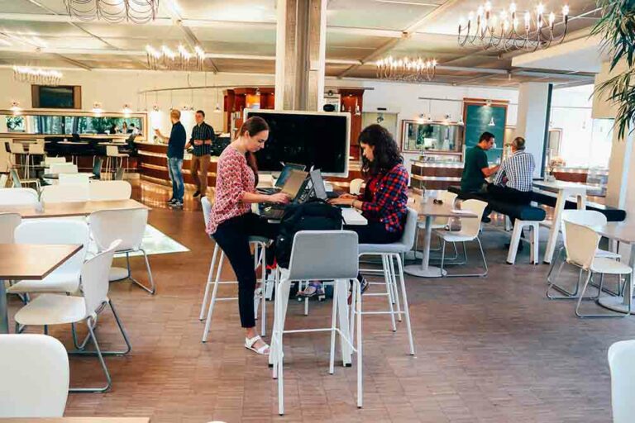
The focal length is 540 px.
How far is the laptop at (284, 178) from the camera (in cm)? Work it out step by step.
Opposite edges: (261, 192), (298, 164)
Physical span ≈ 37.2 cm
Span in pixels = √((298 − 261)² + (192 − 164)²) = 46 px
Distance = focal length × physical span / span in pixels = 540 × 37.2 / 46 = 436.7 cm
